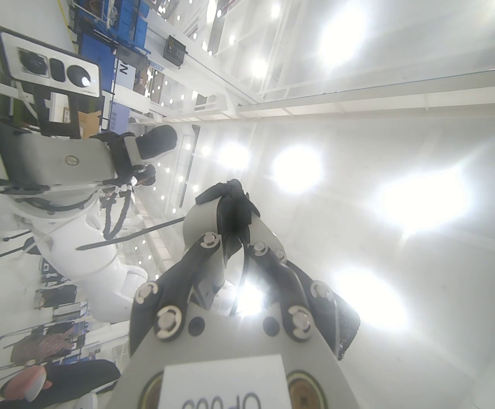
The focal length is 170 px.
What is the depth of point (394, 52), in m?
3.05
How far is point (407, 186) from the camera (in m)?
2.97
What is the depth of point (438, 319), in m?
2.62
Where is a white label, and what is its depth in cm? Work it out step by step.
Location: (255, 382)
Endpoints: (163, 381), (286, 381)
Span in the image = 286 - 163 = 123 px
Physical span ≈ 3.5 cm
Distance = focal length · physical span / span in the image = 170 · 3.5 / 123 = 4.8 cm
